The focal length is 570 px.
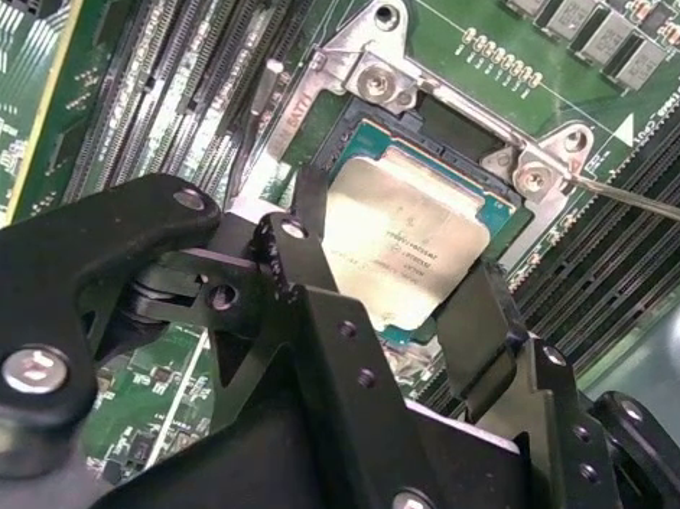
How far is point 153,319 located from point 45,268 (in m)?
0.031

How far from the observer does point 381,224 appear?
14.2cm

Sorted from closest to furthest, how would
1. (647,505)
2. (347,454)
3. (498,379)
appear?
(347,454) < (647,505) < (498,379)

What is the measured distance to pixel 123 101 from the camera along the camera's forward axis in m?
0.138

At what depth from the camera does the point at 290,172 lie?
5.78 inches

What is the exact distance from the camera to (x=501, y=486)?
0.263 ft

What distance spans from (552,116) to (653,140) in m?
0.028

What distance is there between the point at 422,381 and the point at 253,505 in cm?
12.7

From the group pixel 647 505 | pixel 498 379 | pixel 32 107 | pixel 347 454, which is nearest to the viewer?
pixel 347 454

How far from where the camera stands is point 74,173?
0.145m

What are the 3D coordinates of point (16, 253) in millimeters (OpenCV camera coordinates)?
(-43, 0, 76)

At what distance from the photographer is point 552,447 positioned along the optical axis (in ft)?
0.278

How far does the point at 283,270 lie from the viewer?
0.326 feet

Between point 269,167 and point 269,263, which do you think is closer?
point 269,263

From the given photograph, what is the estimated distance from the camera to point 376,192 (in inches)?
5.48

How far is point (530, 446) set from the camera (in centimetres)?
9.0

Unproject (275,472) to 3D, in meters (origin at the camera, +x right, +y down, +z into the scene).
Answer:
(-0.008, 0.026, 0.067)

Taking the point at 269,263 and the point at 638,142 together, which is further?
the point at 638,142

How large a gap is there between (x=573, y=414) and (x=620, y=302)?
0.083m

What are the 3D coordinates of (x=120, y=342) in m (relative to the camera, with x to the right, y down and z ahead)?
(-0.039, 0.016, 0.103)

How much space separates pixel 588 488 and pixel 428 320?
91 millimetres

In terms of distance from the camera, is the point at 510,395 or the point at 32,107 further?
the point at 32,107

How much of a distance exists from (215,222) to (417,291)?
0.203ft
